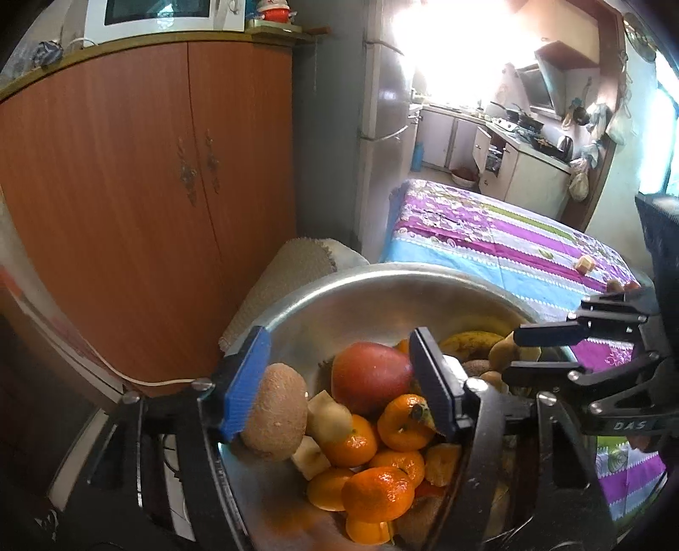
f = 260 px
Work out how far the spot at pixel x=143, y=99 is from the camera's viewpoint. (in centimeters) That's 29.0cm.
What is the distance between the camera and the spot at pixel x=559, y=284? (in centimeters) Approximately 33.7cm.
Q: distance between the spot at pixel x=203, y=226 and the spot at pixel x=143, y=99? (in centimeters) 34.4cm
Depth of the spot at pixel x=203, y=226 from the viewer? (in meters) Its depth is about 0.569m.
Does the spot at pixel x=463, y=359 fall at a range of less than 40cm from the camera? yes
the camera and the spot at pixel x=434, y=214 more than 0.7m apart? no
